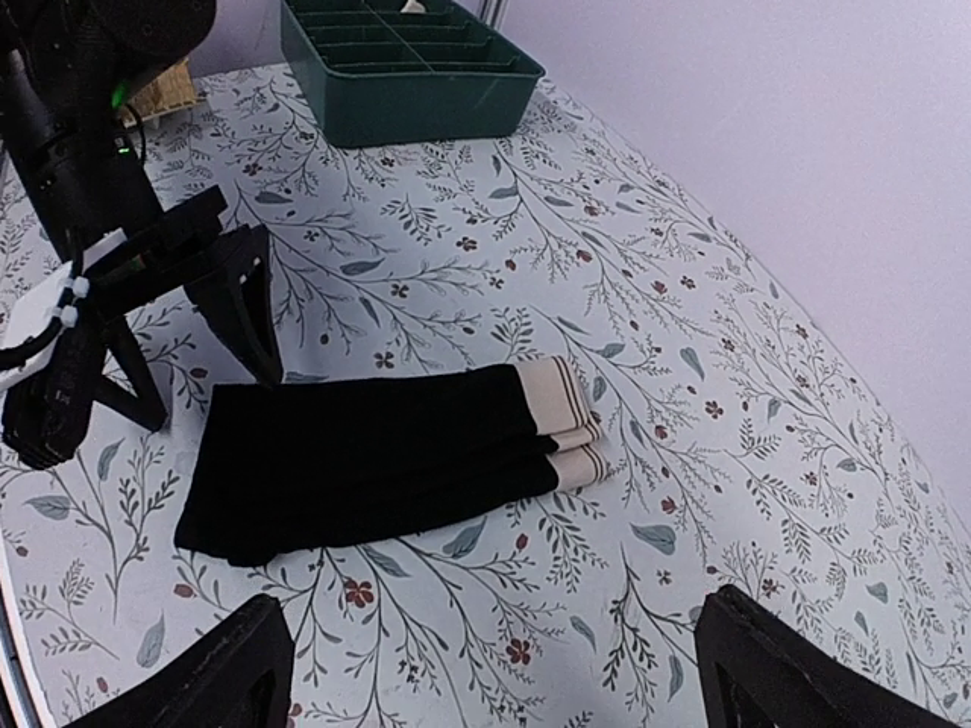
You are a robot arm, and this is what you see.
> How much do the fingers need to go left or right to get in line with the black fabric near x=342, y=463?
8.0 centimetres left.
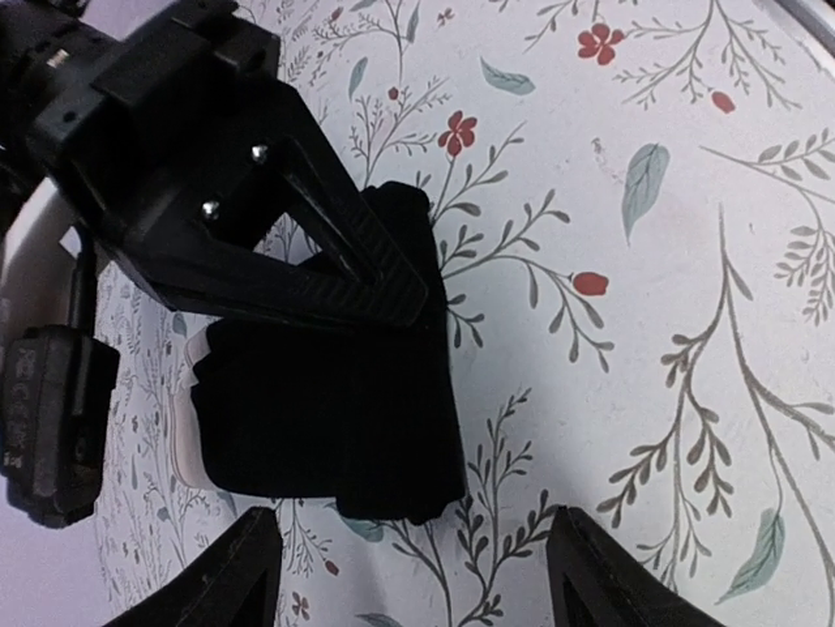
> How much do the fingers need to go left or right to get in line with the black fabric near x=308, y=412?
4.4 centimetres left.
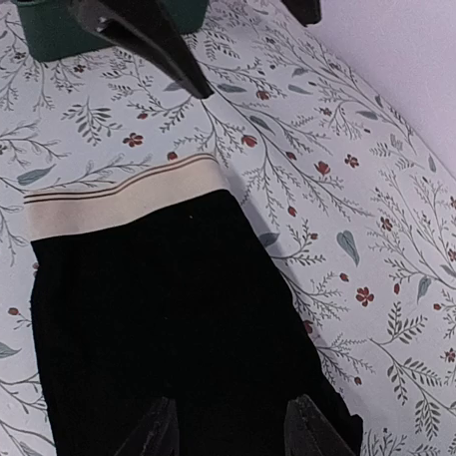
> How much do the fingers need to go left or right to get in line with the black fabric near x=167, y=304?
4.0 centimetres left.
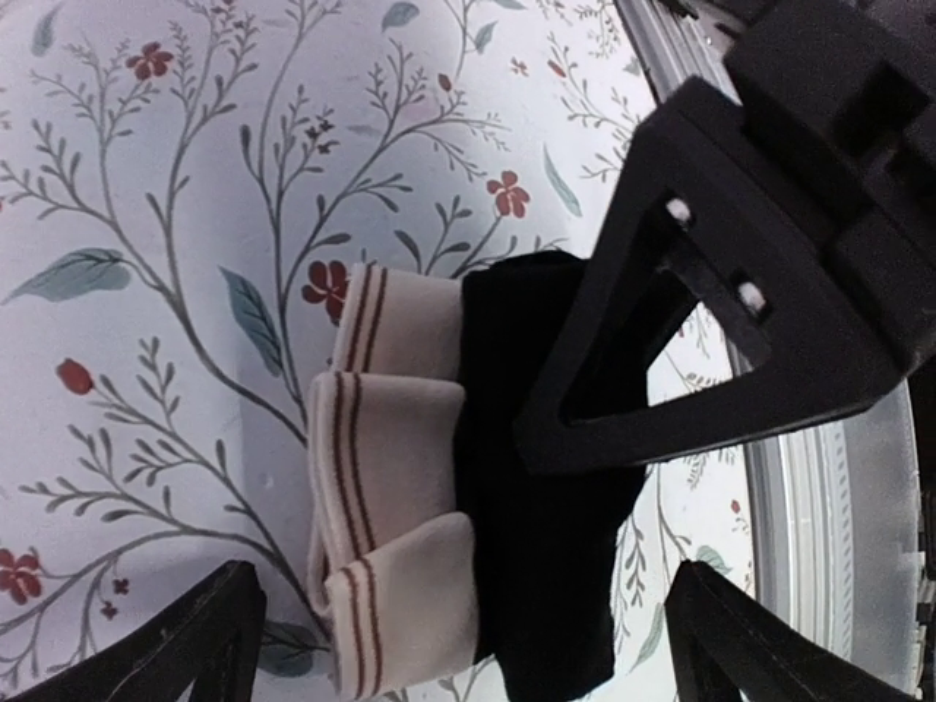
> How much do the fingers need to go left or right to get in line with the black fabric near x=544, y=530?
1.8 centimetres right.
